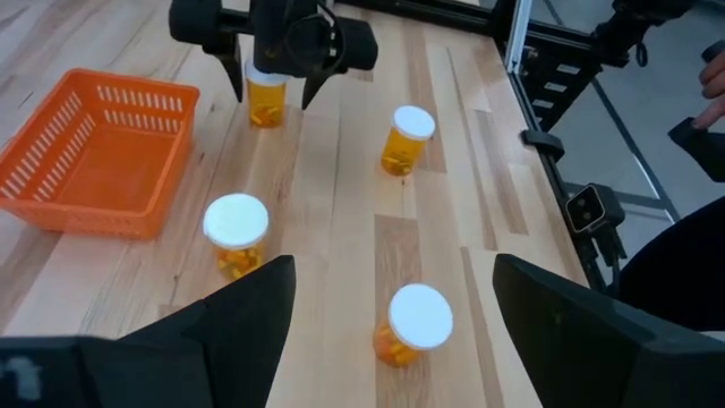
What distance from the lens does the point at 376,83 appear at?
51.6 centimetres

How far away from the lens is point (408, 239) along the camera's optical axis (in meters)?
0.369

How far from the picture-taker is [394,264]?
0.348 metres

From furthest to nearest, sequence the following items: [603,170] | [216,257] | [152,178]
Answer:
[603,170]
[152,178]
[216,257]

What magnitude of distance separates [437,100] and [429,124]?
165mm

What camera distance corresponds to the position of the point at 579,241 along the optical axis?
410 millimetres

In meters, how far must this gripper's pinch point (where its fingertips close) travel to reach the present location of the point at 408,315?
0.151

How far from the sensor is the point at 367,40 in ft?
1.162

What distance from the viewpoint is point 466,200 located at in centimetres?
41.9

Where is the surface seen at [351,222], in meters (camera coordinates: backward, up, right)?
(-0.366, -0.015, -0.014)

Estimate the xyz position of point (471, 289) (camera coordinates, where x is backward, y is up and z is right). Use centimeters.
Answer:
(-35.0, -7.9, 10.2)

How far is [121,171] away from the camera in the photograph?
13.39 inches

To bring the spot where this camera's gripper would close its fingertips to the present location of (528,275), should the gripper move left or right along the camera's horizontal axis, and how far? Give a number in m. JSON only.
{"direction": "right", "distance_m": 0.029}

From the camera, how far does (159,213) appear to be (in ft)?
0.989

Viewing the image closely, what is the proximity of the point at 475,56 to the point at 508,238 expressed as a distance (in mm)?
373

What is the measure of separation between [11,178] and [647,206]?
227.7cm

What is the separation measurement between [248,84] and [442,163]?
236 millimetres

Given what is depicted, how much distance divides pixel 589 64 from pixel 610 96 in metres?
2.100

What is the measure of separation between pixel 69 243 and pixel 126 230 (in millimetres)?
47

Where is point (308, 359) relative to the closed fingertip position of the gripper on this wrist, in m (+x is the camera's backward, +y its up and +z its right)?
(-0.171, -0.098, -0.054)

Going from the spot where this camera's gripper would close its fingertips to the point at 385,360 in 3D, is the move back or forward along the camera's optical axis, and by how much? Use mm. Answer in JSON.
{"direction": "forward", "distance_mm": 180}

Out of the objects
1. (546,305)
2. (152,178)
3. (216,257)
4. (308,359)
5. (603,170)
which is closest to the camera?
(546,305)

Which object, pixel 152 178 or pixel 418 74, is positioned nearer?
pixel 152 178

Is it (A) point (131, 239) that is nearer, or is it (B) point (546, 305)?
(B) point (546, 305)

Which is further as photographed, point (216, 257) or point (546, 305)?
point (216, 257)

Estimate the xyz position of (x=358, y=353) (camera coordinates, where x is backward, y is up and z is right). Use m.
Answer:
(-0.293, -0.116, -0.005)

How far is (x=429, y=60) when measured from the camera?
58.4 centimetres
